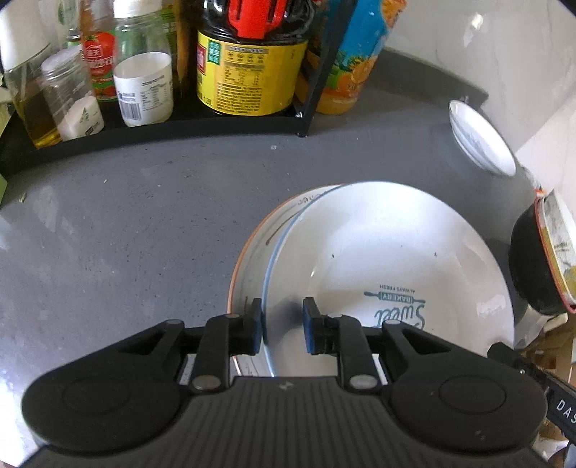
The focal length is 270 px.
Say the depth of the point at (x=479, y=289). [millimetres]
177

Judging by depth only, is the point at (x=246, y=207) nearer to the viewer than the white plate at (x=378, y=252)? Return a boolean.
False

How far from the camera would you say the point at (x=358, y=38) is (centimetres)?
19.6

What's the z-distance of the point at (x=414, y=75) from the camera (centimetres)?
41.9

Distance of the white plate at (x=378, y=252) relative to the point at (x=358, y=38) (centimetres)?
20.2

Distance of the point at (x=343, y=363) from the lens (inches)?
2.7

